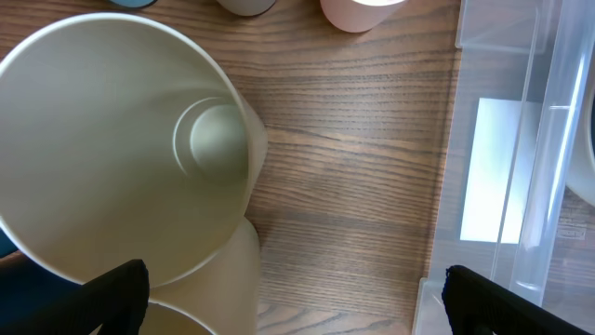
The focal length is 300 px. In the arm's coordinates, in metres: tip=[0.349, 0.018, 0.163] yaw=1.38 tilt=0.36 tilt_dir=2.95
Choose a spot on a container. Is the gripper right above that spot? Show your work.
Container: pixel (505, 235)
Going straight down, the gripper lands at: (297, 188)
Gap right in the image ≈ 0.187 m
Gap up in the image ≈ -0.040 m
Image right, in the arm's axes = (cos(yaw), sin(yaw)) = (cos(1.38), sin(1.38)) = (0.190, 0.982)
Image up, in the arm's axes = (-sin(yaw), cos(yaw)) = (-0.982, 0.190)
Move = gap right × image right + gap up × image up = 0.187 × (0.190, 0.982) + (-0.040) × (-0.982, 0.190) = (0.075, 0.176) m
Goal = tip + move = (0.349, 0.018) + (0.075, 0.176) = (0.424, 0.194) m
Distance to move = √(0.075² + 0.176²) = 0.191 m
Lined up (within 0.02 m)? 0.191 ≥ 0.02, so no
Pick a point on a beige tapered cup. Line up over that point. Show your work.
Beige tapered cup: pixel (133, 134)
Going straight down, the gripper lands at: (297, 188)
Gap right in the image ≈ -0.098 m
Gap up in the image ≈ 0.045 m
Image right, in the arm's axes = (cos(yaw), sin(yaw)) = (cos(1.38), sin(1.38)) = (0.190, 0.982)
Image up, in the arm's axes = (-sin(yaw), cos(yaw)) = (-0.982, 0.190)
Move = gap right × image right + gap up × image up = -0.098 × (0.190, 0.982) + 0.045 × (-0.982, 0.190) = (-0.063, -0.088) m
Goal = tip + move = (0.349, 0.018) + (-0.063, -0.088) = (0.286, -0.070) m
Distance to move = √((-0.063)² + (-0.088)²) = 0.108 m
Already lined up (within 0.02 m)? 0.108 ≥ 0.02, so no
